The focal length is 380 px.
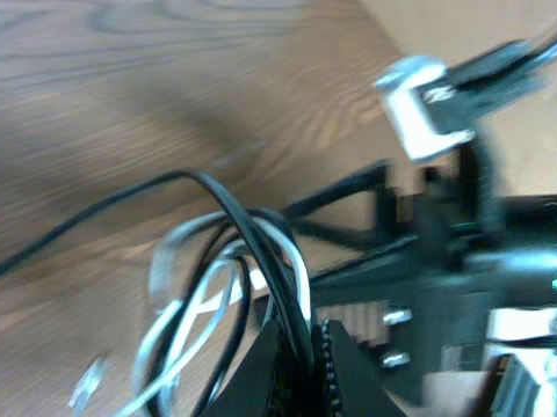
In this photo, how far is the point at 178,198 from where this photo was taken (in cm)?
40.0

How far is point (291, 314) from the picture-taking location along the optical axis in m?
0.084

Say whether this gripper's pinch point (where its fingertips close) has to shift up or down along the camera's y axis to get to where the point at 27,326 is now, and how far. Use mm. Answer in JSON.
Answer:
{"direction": "down", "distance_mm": 56}

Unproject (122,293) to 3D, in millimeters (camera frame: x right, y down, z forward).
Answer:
(-135, 74, 337)

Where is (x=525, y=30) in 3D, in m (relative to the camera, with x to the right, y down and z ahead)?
(0.417, -0.301, 0.603)

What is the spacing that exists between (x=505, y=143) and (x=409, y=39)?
0.928 feet

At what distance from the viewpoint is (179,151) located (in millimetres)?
426

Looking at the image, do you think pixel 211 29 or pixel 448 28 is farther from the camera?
pixel 448 28

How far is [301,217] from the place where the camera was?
0.254 metres

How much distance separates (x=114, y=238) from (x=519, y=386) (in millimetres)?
528

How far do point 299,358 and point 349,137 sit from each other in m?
0.521

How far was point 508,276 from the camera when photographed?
15.9 cm

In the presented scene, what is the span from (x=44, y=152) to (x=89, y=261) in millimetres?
113

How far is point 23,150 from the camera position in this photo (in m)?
0.354

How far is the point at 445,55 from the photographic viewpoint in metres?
0.712

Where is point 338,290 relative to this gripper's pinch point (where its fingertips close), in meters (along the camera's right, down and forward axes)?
(0.016, -0.004, 0.043)

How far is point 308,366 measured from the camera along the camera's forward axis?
7.9cm

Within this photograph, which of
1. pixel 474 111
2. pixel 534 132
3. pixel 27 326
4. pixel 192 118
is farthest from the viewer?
pixel 534 132

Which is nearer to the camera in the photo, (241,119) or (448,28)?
(241,119)

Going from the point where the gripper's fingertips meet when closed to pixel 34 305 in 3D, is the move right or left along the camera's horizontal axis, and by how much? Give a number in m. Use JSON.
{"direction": "left", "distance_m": 0.196}

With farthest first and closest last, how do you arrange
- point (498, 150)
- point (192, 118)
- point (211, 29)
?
1. point (498, 150)
2. point (211, 29)
3. point (192, 118)

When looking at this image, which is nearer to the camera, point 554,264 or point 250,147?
point 554,264

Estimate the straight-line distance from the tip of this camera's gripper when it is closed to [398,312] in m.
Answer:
0.056

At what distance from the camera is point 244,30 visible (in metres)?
0.567

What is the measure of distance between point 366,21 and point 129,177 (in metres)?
0.606

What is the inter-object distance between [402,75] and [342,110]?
459 millimetres

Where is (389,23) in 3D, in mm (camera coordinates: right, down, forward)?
(229, -382, 761)
